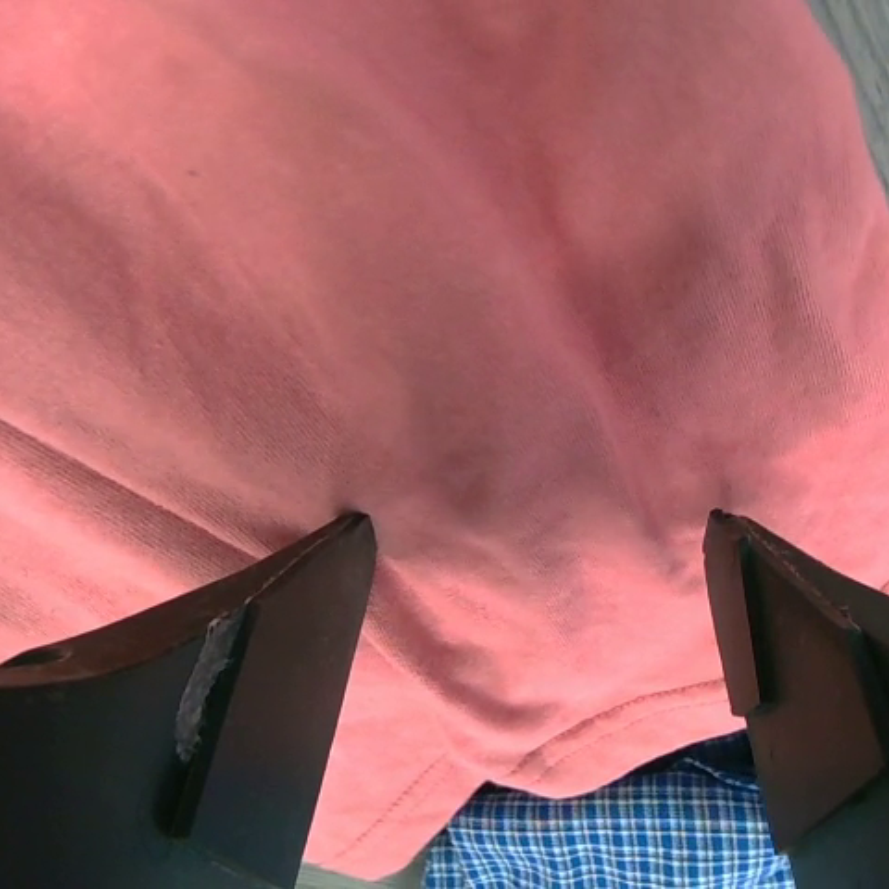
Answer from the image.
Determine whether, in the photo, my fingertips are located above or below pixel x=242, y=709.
above
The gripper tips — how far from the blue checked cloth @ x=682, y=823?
11 cm
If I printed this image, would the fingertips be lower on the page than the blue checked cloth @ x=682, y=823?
no
